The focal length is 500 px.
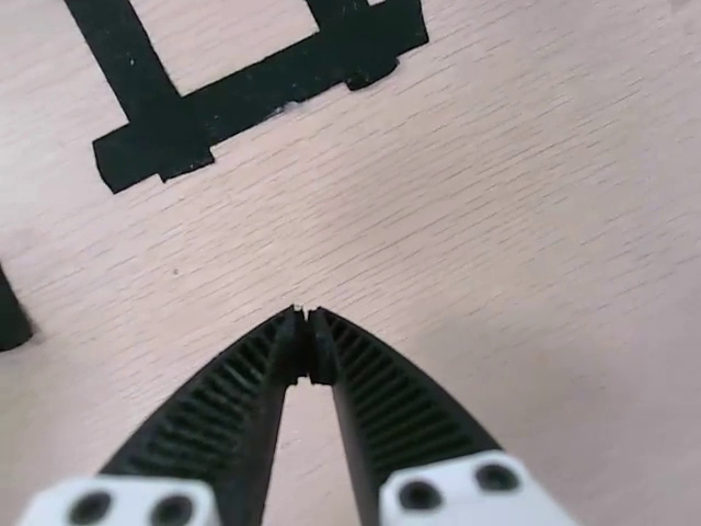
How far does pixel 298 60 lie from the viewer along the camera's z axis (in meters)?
0.163

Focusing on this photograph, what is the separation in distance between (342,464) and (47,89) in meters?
0.157

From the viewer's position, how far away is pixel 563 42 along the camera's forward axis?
0.166 metres

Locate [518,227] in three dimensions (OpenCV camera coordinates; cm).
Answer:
(5.9, -0.9, 16.7)

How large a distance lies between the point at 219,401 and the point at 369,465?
0.032 metres

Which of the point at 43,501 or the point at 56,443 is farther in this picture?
the point at 56,443

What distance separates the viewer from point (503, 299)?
0.168 metres

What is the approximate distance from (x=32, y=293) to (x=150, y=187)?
0.171ft

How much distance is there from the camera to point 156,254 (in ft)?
0.539

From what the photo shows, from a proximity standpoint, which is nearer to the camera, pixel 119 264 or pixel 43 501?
pixel 43 501

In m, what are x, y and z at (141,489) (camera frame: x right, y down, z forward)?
(-0.030, 0.035, 0.075)

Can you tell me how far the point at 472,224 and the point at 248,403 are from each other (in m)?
0.101

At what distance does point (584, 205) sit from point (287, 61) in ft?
0.359

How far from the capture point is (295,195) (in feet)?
0.540

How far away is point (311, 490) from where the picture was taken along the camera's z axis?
0.170 metres

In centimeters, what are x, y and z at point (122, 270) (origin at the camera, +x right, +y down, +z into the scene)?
(-7.3, 0.5, 16.4)

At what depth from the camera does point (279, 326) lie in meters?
0.123

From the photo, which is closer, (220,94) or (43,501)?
(43,501)

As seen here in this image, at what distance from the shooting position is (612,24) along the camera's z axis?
0.166 m

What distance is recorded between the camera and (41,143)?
16.2 centimetres

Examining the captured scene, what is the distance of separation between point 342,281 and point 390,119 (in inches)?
2.19
